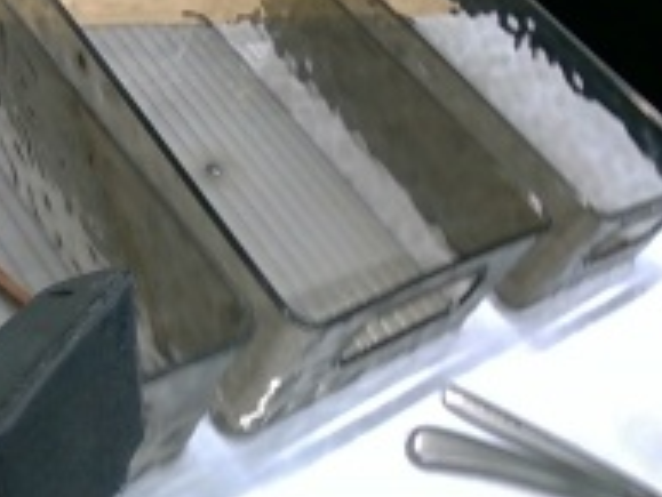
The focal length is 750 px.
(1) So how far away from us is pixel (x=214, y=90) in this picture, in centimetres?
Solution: 41.9 centimetres.
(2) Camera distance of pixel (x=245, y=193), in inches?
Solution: The depth is 14.6 inches.
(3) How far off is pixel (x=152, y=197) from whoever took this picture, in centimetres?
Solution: 24.5 centimetres, roughly.
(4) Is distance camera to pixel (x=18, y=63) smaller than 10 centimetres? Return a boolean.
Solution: False
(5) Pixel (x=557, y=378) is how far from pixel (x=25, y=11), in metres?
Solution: I get 0.295 metres.
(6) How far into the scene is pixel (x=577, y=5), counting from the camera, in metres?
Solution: Roughly 1.262 metres.
